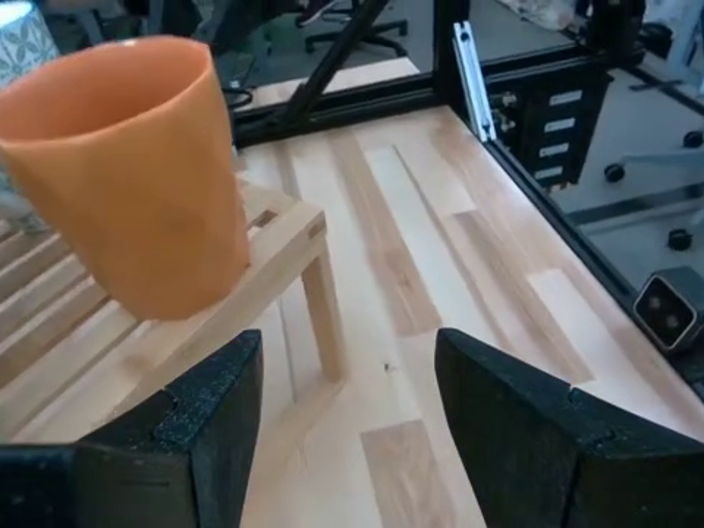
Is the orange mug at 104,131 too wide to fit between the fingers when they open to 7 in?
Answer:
No
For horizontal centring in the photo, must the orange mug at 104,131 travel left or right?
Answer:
Right
